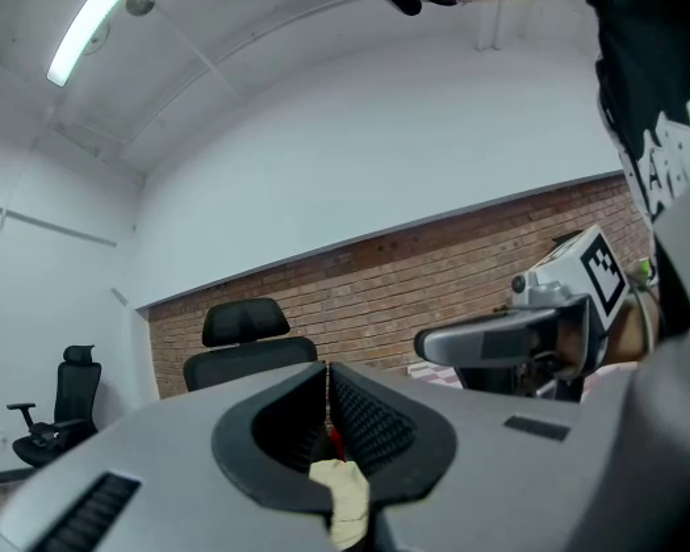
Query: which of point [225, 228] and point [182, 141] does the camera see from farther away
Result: Point [182, 141], I'd say.
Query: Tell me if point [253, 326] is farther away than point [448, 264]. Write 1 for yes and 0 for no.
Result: 0
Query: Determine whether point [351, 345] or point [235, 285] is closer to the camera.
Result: Point [351, 345] is closer.
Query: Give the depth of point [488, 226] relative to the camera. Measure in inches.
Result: Roughly 37.1 inches.
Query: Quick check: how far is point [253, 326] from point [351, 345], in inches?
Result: Roughly 20.5 inches in a straight line.
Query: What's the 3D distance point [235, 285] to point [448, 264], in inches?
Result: That's roughly 52.1 inches.
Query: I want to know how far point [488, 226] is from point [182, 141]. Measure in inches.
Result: Roughly 112.8 inches in a straight line.
